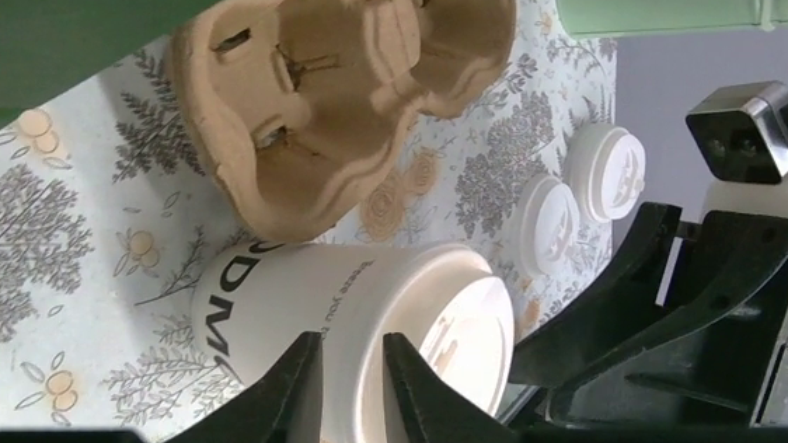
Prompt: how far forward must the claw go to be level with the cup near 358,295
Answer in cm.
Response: Around 3.8 cm

